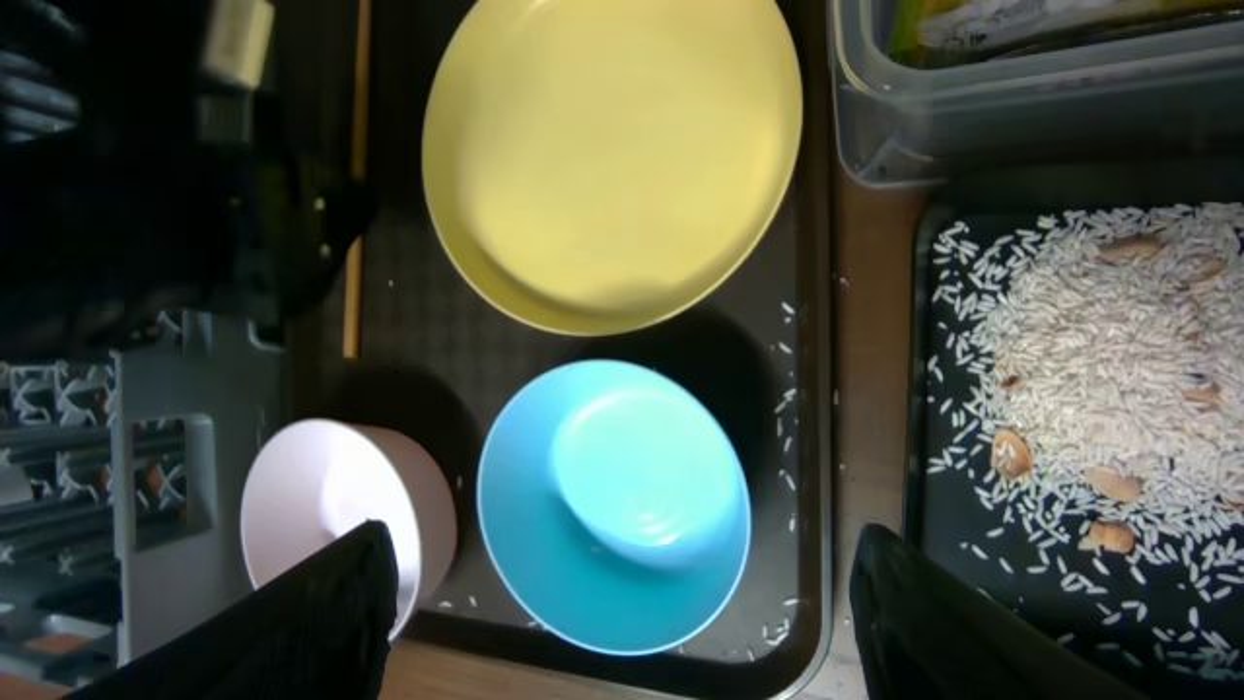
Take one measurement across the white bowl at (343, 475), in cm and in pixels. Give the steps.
Actual size ≈ 11.7 cm
Opposite edges: (247, 478), (451, 558)
Size in pixels = √((451 − 247)² + (558 − 478)²) = 219 px
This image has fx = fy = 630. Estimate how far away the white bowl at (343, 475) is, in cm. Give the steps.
Distance from the camera = focal length × actual size ÷ size in pixels = 630 × 11.7 ÷ 219 = 33.7 cm
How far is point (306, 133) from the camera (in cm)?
37.1
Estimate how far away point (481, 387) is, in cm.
33.1
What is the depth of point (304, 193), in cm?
25.6
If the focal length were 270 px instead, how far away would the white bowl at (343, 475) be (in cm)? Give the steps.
Distance from the camera = focal length × actual size ÷ size in pixels = 270 × 11.7 ÷ 219 = 14.4 cm
